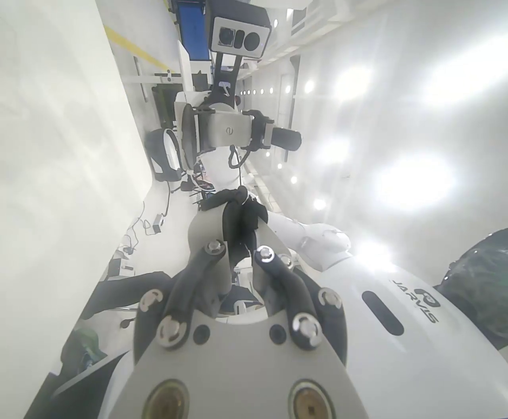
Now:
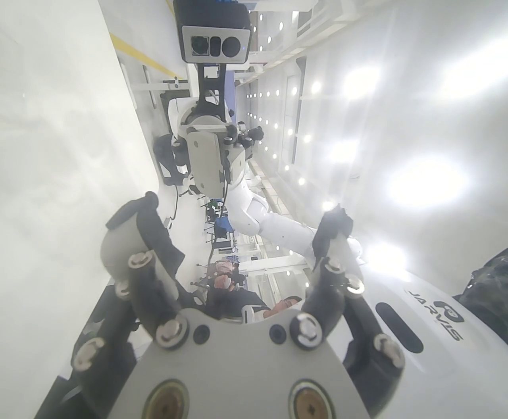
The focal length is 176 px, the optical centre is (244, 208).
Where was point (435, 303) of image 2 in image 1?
[415, 290]
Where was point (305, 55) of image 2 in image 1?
[299, 54]
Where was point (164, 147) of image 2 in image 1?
[155, 141]
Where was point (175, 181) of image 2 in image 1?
[167, 177]
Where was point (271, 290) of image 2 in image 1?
hidden
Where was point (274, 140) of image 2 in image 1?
hidden
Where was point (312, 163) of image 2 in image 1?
[305, 162]
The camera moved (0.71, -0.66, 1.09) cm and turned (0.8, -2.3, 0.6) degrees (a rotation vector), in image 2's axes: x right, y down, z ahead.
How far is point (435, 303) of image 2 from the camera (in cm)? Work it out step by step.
Same point in image 1: (415, 290)
Lens distortion: small
Without the rotation = (415, 290) rotated by (-0.8, 2.3, -0.6) degrees = (431, 295)
Shift in y = 295 - 303 = -8 px, too small to triangulate
Depth ≈ 26.1 cm
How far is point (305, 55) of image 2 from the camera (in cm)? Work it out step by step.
Same point in image 1: (299, 54)
Lens distortion: small
Without the rotation = (299, 54) rotated by (-0.8, 2.3, -0.6) degrees = (305, 56)
Shift in y = 56 - 55 = 1 px, too small to triangulate
Depth ≈ 486.3 cm
